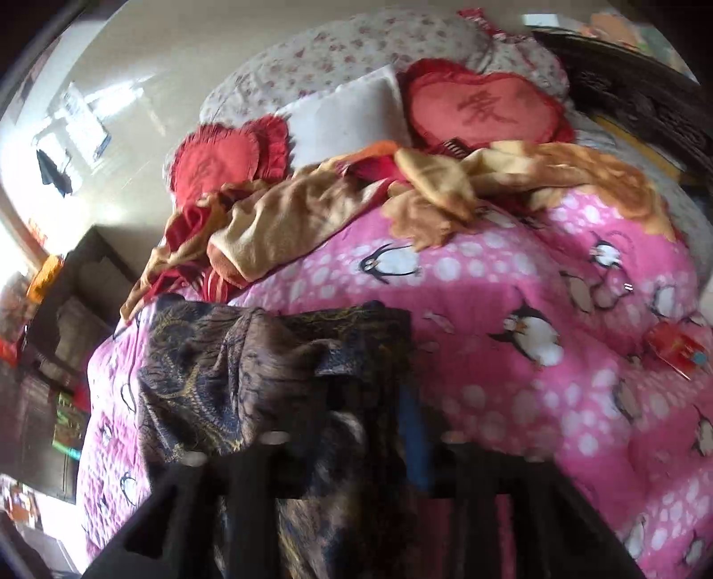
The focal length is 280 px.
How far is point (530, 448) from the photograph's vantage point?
5.62 inches

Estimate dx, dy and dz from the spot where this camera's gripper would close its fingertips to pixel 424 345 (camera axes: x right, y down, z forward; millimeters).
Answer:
(43, -16, 51)

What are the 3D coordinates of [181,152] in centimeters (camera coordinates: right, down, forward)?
(-54.8, -50.6, 60.8)

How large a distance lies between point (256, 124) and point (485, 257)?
63.4 centimetres

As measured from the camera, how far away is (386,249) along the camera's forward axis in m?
0.23

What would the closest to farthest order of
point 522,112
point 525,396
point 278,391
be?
point 278,391, point 525,396, point 522,112

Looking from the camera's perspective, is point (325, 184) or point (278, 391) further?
point (325, 184)

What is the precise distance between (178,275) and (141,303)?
10.3cm

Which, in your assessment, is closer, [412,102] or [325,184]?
[325,184]

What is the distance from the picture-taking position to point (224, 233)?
0.27m

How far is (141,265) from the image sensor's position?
1344 mm

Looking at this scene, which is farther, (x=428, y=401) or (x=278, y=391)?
(x=428, y=401)

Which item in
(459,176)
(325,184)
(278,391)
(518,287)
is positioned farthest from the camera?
(325,184)

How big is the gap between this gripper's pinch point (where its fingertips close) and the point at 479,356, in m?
0.09

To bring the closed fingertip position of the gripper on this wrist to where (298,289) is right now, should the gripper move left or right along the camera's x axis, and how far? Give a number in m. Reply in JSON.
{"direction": "left", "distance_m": 0.054}

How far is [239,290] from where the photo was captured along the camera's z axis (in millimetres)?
275

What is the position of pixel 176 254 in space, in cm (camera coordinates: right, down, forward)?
(-24.1, -8.1, 30.0)

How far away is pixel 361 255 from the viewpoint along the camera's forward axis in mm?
240

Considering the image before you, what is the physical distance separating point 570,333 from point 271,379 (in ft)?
0.63

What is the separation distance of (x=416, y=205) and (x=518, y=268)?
114 millimetres

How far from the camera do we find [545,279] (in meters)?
0.17

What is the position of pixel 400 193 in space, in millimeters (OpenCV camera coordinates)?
(43, -128, 265)

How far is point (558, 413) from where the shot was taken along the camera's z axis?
0.14 m

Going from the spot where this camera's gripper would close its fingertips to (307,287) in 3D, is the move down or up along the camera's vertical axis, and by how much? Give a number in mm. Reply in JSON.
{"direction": "up", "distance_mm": 61}

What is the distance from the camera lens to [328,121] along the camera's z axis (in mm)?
492

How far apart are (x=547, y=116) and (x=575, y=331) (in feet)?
1.86

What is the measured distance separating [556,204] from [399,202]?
0.21 meters
